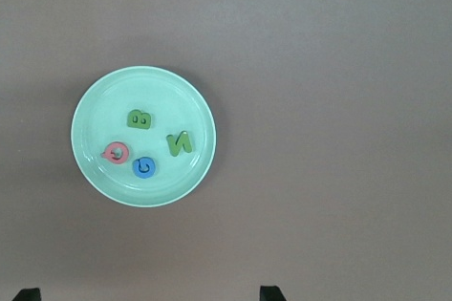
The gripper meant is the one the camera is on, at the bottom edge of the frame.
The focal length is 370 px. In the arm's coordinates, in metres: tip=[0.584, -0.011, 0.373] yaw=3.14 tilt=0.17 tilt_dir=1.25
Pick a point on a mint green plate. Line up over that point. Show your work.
Mint green plate: pixel (146, 109)
Where the gripper would land: (178, 128)
Offset right in the image ≈ -0.044 m
Offset up in the image ≈ 0.027 m
Image right, in the arm's axes = (cos(yaw), sin(yaw)) = (cos(3.14), sin(3.14)) = (-1.000, 0.002)
Image up, in the arm's axes = (-sin(yaw), cos(yaw)) = (-0.002, -1.000)
Move = offset right · image right + offset up · image up = -0.044 · (-1.000, 0.002) + 0.027 · (-0.002, -1.000) = (0.044, -0.027) m
Goal = tip + move = (0.584, -0.011) + (0.044, -0.027) = (0.628, -0.038) m
Distance to move = √(0.044² + (-0.027)²) = 0.052 m
Lined up to begin with (within 0.02 m)? 0.052 ≥ 0.02, so no
